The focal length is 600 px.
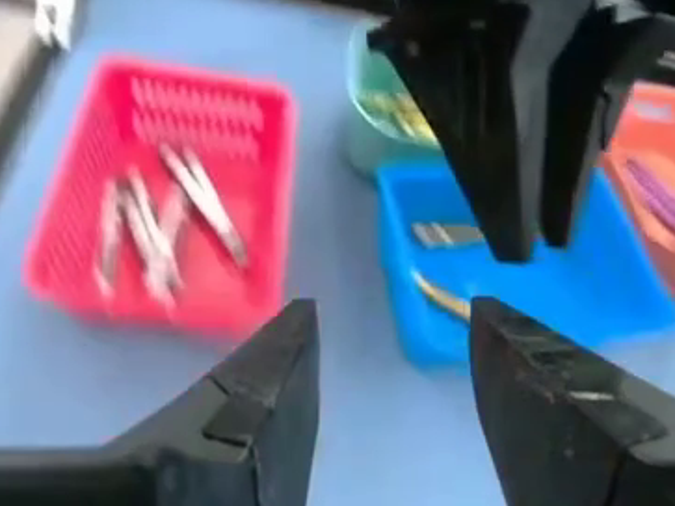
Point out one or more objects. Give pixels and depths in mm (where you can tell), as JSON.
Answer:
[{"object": "blue tray", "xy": [607, 300], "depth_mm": 371}, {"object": "greenish tray", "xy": [370, 105]}, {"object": "red tray", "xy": [160, 198], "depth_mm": 361}]

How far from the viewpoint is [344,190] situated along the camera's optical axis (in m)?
0.40

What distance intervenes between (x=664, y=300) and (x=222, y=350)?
9.63 inches

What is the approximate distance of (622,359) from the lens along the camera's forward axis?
37.9 centimetres

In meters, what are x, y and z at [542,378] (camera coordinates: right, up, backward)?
(0.026, -0.016, -0.077)

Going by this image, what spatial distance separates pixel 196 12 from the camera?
0.46 metres

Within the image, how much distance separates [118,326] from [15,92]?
0.603 ft

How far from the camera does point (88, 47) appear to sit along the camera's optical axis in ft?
1.38

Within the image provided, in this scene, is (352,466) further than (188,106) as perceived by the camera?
No

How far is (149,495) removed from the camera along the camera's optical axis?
35mm

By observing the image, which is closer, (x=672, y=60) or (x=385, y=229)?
(x=385, y=229)

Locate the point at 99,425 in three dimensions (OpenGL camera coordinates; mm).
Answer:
(-115, -83, -293)

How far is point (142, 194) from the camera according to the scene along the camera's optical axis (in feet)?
1.16

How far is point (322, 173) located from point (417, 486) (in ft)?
0.67

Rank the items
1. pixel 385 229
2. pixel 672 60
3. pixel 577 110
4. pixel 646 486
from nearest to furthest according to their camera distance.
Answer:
pixel 646 486 < pixel 577 110 < pixel 385 229 < pixel 672 60

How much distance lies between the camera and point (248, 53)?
1.483 feet

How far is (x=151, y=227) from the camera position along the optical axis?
1.119ft

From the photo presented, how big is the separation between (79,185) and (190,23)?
201 mm
